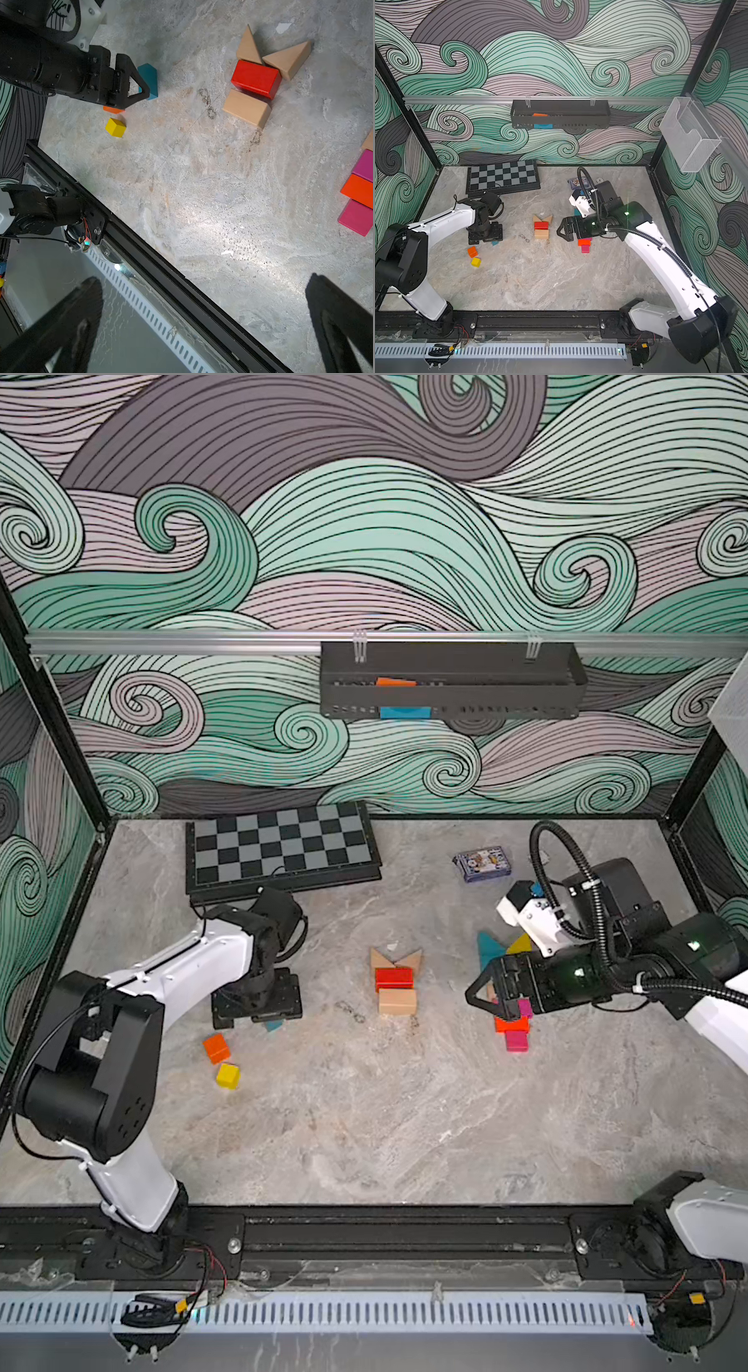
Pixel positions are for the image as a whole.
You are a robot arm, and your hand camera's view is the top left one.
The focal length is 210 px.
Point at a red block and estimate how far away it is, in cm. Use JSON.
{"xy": [255, 77], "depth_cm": 28.5}
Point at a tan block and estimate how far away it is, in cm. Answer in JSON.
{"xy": [247, 108], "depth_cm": 28.7}
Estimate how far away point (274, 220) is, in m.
0.298
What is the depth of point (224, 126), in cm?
33.2
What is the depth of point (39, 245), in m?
0.604
